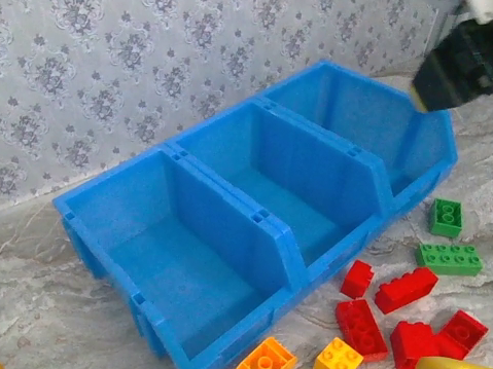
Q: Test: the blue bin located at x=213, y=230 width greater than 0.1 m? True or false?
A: true
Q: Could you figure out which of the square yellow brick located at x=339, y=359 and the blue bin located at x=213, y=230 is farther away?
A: Looks like the blue bin.
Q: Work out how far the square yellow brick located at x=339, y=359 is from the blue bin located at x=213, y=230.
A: 7.9 in
